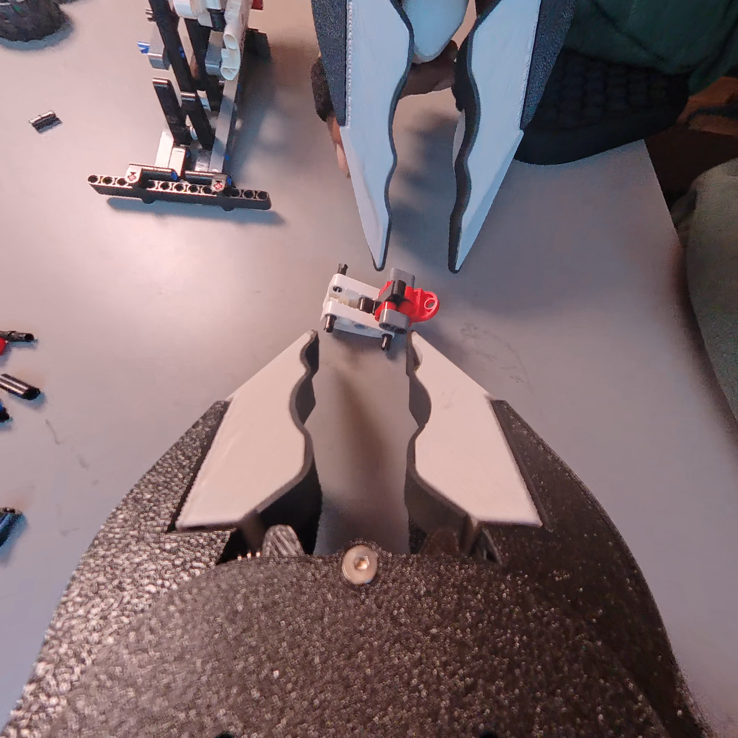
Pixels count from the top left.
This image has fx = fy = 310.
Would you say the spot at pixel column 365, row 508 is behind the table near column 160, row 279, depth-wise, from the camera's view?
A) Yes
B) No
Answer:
B
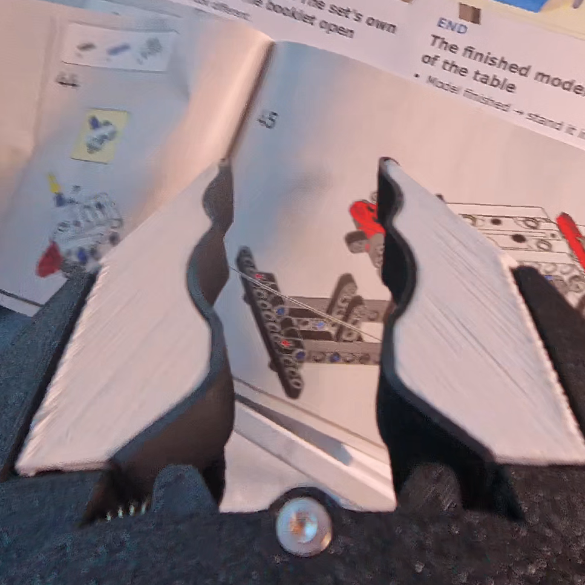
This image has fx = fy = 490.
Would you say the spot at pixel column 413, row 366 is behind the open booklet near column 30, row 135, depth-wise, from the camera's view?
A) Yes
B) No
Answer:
B
